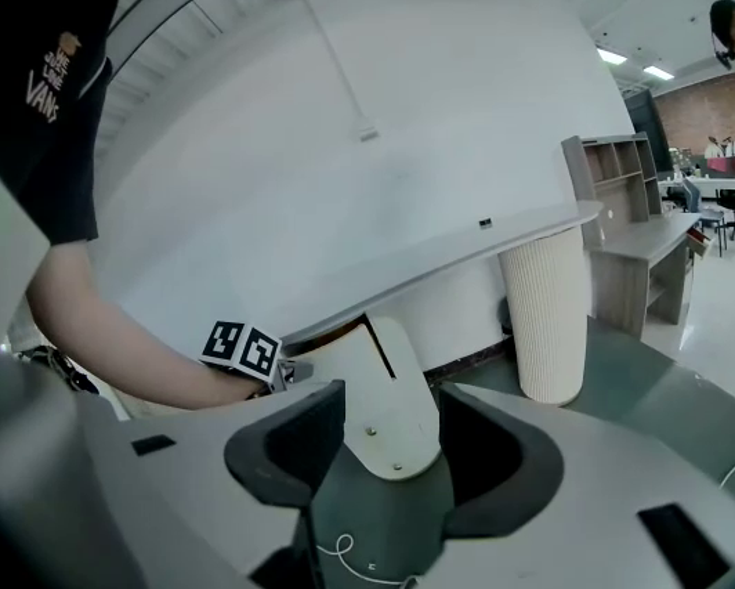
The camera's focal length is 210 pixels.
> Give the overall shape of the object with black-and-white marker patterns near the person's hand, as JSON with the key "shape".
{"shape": "cube"}
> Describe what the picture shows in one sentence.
A wide-angle view past a gripper's dark jaws shows a person in a black shirt reaching out beside a long pale table against a white wall, with a wooden desk and shelves to the right.
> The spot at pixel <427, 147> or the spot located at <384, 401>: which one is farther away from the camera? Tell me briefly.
The spot at pixel <427, 147> is more distant.
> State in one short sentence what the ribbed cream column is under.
The ribbed cream column is under one end of the long pale tabletop.
